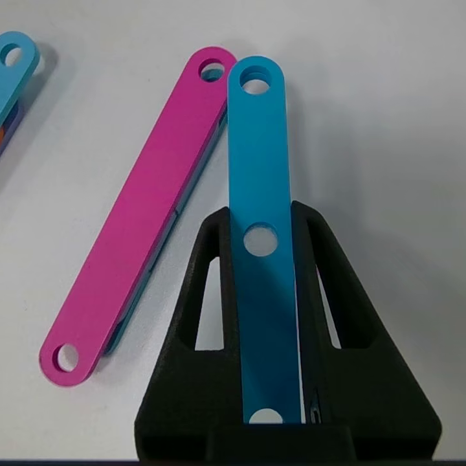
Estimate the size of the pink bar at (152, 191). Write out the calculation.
True size ~ 12.9 cm
Endpoints: (55, 383), (225, 51)
Size in pixels = sqrt((225 - 55)**2 + (383 - 51)**2) = 373 px
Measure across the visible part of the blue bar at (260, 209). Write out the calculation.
True size ~ 10.6 cm
Endpoints: (252, 56), (271, 408)
Size in pixels = sqrt((271 - 252)**2 + (408 - 56)**2) = 353 px
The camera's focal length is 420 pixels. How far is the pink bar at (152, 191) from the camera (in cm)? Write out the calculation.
Depth = focal length * true size / size in pixels = 420 * 12.9 / 373 = 14.5 cm
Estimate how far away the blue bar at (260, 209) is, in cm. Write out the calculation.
Depth = focal length * true size / size in pixels = 420 * 10.6 / 353 = 12.6 cm
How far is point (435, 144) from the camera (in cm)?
14.8
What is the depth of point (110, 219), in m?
0.147
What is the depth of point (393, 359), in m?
0.080
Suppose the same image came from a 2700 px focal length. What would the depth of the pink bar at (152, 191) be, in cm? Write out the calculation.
Depth = focal length * true size / size in pixels = 2700 * 12.9 / 373 = 93.4 cm
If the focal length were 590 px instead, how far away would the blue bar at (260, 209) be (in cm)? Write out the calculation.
Depth = focal length * true size / size in pixels = 590 * 10.6 / 353 = 17.7 cm
